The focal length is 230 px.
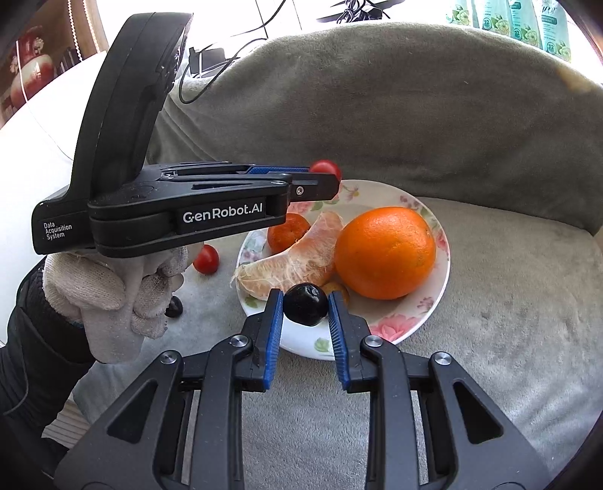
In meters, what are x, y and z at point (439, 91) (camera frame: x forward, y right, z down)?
(0.149, 0.121, -0.130)

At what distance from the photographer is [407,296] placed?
0.152 meters

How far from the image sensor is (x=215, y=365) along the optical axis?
63 millimetres

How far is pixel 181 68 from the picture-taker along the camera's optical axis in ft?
0.898

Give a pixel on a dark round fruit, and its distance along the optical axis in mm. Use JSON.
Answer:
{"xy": [305, 303], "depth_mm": 112}

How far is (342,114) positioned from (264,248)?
0.502 feet

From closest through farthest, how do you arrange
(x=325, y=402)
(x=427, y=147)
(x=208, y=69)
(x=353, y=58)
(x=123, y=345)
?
1. (x=123, y=345)
2. (x=325, y=402)
3. (x=353, y=58)
4. (x=427, y=147)
5. (x=208, y=69)

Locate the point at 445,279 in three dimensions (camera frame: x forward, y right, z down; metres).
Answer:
(0.137, 0.098, 0.029)

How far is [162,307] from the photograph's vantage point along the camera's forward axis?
0.112 meters

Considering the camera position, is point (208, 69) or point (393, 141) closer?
point (393, 141)

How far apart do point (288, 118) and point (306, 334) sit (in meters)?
0.210

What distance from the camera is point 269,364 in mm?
72

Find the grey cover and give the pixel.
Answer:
(508, 301)

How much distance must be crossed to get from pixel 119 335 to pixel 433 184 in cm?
31.2

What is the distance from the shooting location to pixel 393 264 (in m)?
0.129

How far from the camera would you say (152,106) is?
0.225 ft

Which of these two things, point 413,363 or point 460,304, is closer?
point 413,363

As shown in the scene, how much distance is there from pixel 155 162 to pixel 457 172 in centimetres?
52.2

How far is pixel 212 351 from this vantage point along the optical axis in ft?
0.226
